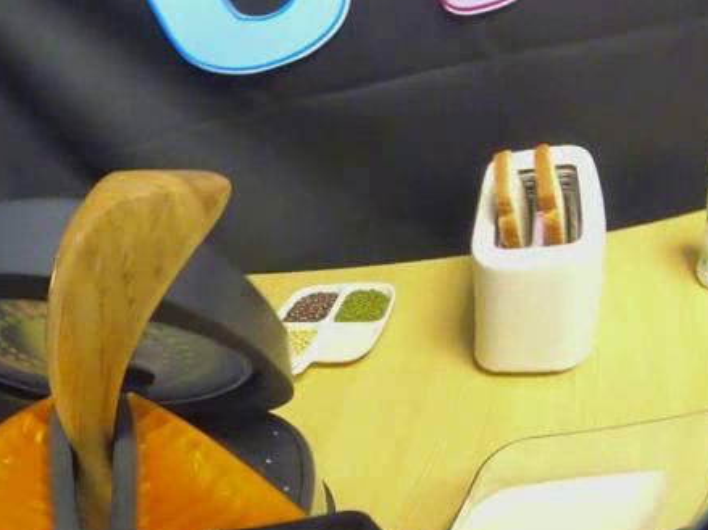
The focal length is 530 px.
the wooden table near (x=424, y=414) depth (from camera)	534 mm
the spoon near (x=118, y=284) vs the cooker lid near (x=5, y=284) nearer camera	The spoon
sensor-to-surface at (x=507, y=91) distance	676 mm
